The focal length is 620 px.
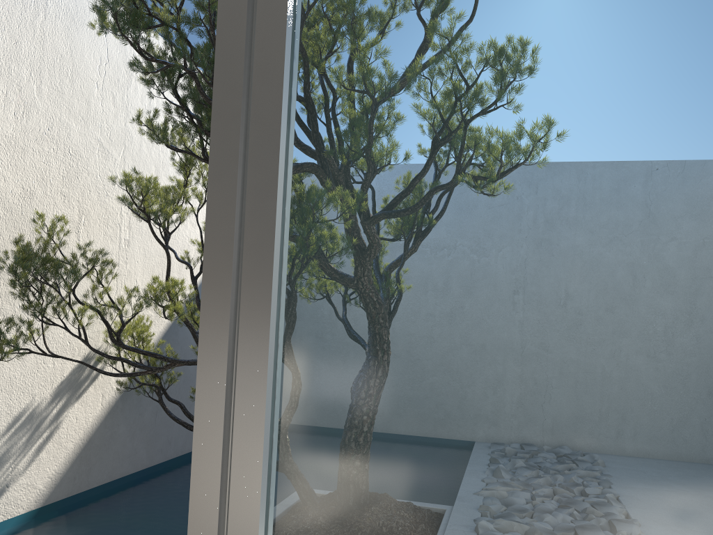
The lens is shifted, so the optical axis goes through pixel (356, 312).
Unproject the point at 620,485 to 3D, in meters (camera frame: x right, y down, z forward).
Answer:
(0.13, 0.08, 0.30)

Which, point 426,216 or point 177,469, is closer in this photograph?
point 426,216

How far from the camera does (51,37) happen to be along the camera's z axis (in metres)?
3.27

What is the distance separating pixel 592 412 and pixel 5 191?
3.35 meters

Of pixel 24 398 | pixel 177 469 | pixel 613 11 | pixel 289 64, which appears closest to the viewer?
pixel 613 11

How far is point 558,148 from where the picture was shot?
1.02 ft

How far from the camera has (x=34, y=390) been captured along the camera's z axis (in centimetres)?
327

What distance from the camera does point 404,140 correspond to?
33 centimetres

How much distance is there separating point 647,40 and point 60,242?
9.89 ft

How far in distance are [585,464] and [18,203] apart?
3.40 metres

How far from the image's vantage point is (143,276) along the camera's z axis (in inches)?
165

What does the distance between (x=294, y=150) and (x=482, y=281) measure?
0.13 m

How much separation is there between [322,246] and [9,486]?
11.2 feet

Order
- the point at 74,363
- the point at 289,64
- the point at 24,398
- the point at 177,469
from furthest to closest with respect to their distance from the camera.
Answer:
the point at 177,469 > the point at 74,363 > the point at 24,398 > the point at 289,64

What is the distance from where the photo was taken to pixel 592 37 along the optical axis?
31cm

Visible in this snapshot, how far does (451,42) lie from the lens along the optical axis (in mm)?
326

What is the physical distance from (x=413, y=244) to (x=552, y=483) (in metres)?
0.14

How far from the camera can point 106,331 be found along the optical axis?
11.3 feet

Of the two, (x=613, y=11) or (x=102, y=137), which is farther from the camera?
(x=102, y=137)

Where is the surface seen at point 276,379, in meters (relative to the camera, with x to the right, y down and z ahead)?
(-0.04, 0.04, 0.34)

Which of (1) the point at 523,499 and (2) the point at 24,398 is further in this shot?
(2) the point at 24,398

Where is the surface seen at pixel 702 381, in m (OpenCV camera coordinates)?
(0.16, 0.03, 0.29)

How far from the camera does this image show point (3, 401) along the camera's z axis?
3077 millimetres
